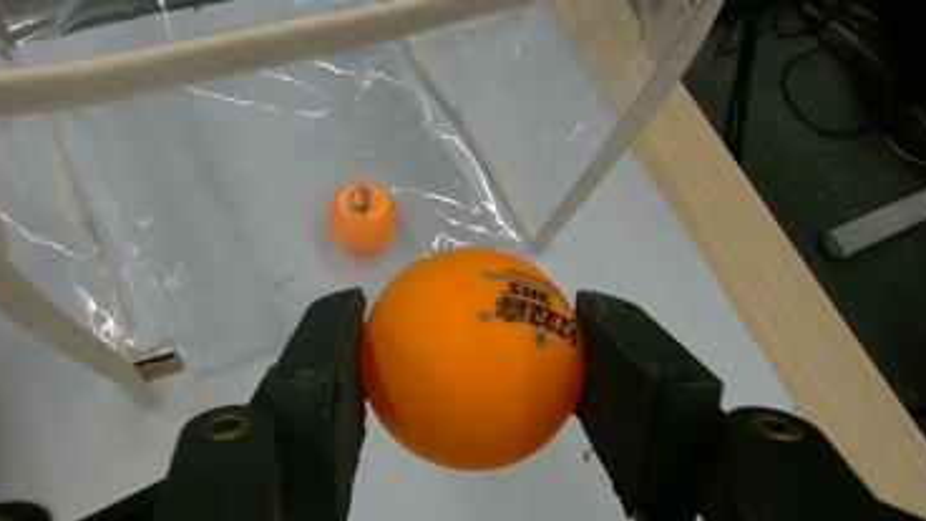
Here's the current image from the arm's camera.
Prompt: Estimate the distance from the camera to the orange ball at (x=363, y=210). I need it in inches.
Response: about 11.7 inches

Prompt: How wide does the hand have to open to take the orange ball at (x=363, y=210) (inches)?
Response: about 1.5 inches

